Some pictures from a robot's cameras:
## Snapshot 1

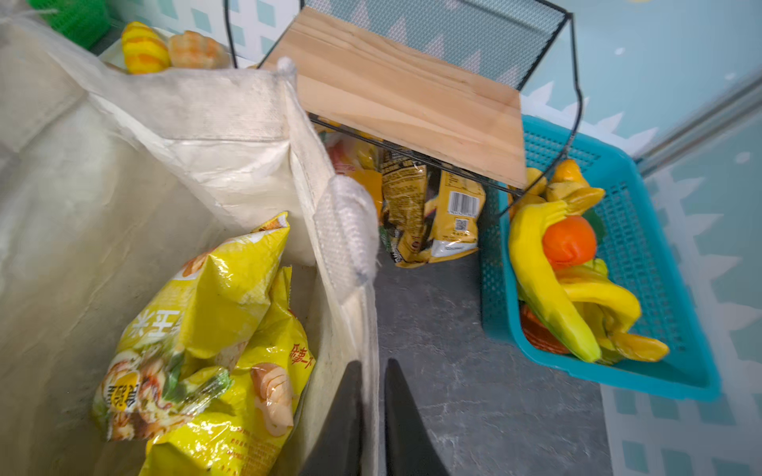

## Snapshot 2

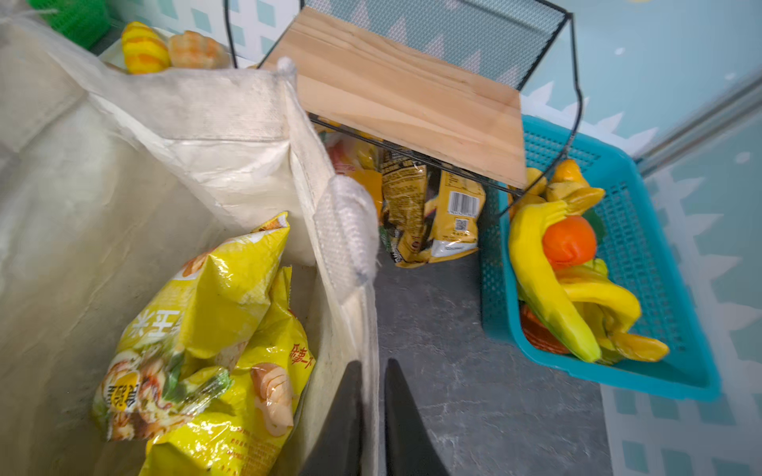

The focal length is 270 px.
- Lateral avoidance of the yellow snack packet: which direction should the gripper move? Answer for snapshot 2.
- right
